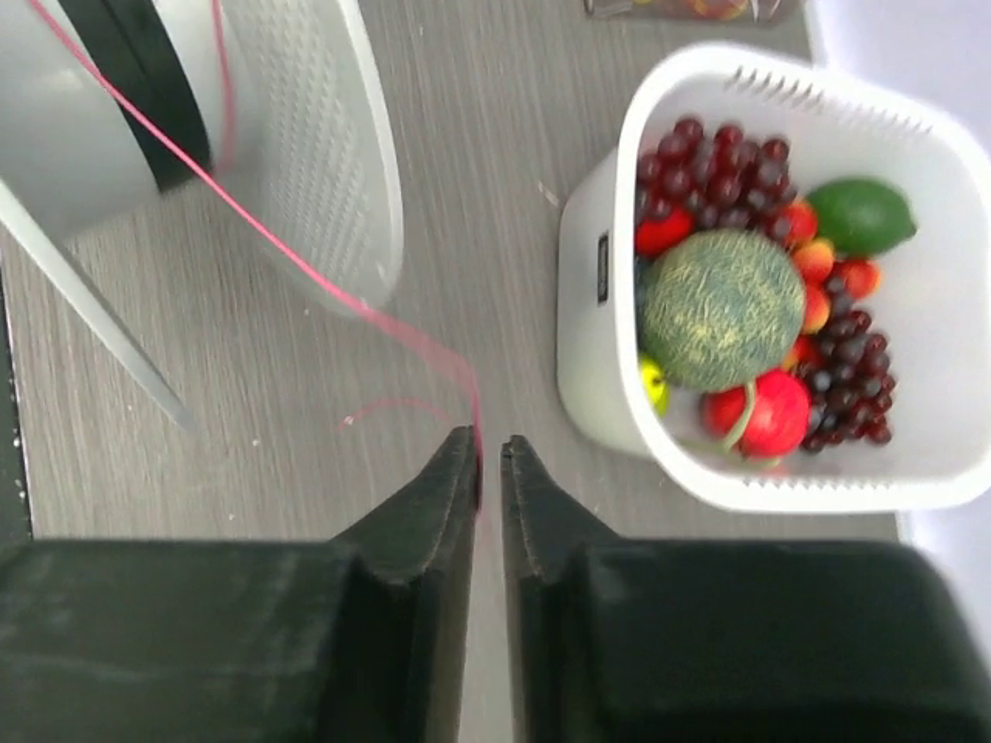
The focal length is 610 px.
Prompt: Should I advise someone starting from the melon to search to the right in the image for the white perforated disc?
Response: no

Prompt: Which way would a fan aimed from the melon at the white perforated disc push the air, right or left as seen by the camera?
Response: left

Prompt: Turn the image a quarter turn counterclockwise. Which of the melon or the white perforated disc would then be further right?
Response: the melon

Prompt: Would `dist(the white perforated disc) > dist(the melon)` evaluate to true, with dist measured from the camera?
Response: no

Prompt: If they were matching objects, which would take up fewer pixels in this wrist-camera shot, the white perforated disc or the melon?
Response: the melon

